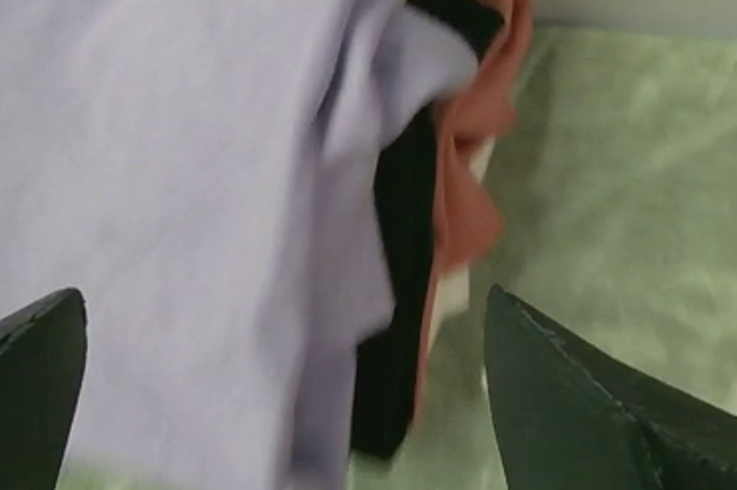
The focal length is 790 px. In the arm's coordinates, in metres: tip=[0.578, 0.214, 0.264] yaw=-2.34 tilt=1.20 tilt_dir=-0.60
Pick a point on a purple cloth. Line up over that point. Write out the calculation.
Purple cloth: pixel (130, 102)
Going straight down, the gripper lands at: (509, 389)
Offset right in the picture ~ -0.108 m
Offset up in the picture ~ 0.100 m
Picture right, in the arm's axes = (cos(yaw), sin(yaw)) = (cos(-2.34), sin(-2.34)) = (-0.696, -0.718)
Picture up, in the arm's axes = (-sin(yaw), cos(yaw)) = (0.718, -0.696)
Move = offset right * picture right + offset up * picture up = -0.108 * (-0.696, -0.718) + 0.100 * (0.718, -0.696) = (0.147, 0.008) m
New position = tip + move = (0.578, 0.214) + (0.147, 0.008) = (0.725, 0.222) m
Length of the move = sqrt(0.147**2 + 0.008**2) = 0.147 m
Lined up before moving (within 0.02 m)? 0.147 >= 0.02, so no
